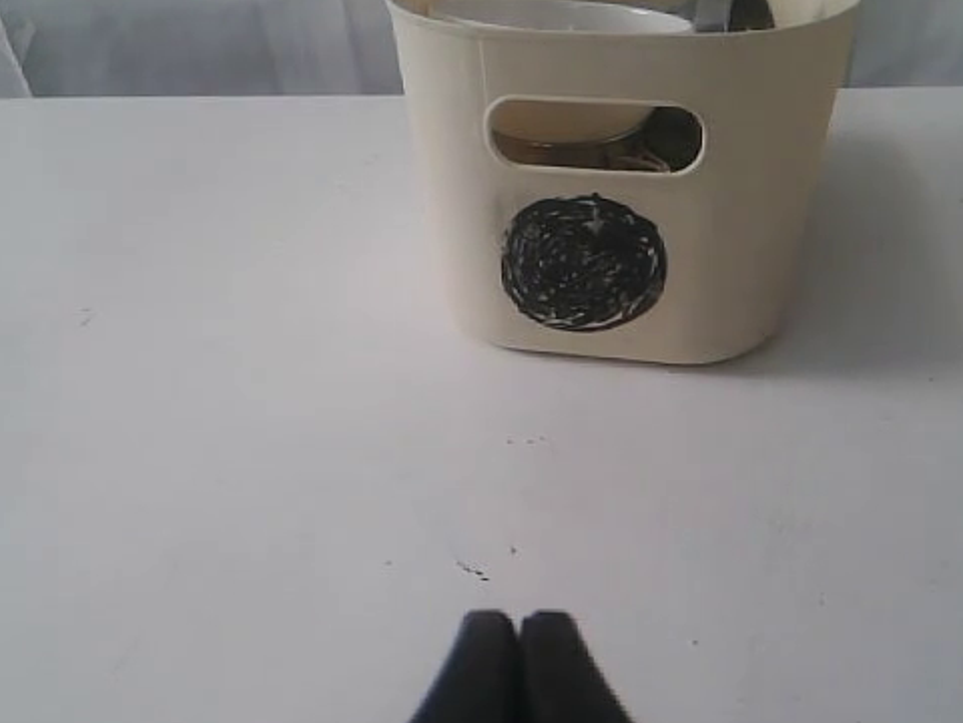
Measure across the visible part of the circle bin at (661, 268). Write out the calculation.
True size: about 15.1 cm
Edges: (422, 172), (817, 172)
Size in pixels = 817 - 422 = 395 px
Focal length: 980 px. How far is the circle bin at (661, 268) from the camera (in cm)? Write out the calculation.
Distance = focal length * true size / size in pixels = 980 * 15.1 / 395 = 37.5 cm
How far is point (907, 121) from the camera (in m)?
0.617
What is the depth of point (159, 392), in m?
0.425
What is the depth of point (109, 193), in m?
0.585
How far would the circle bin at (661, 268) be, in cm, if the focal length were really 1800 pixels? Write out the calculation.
Distance = focal length * true size / size in pixels = 1800 * 15.1 / 395 = 68.8 cm
